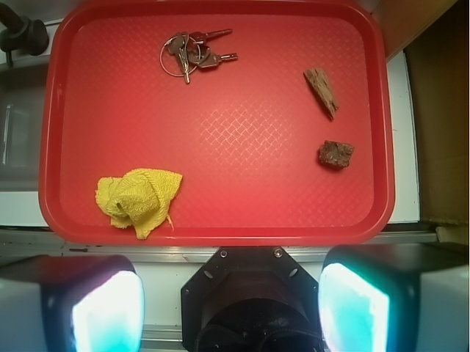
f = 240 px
If the camera panned left, would the dark lumpy rock located at (335, 154)'s distance from the centre of the view grow?

yes

Cutting the print down the middle and keeping only the right piece, would you still have most of the crumpled yellow cloth located at (138, 199)?

no

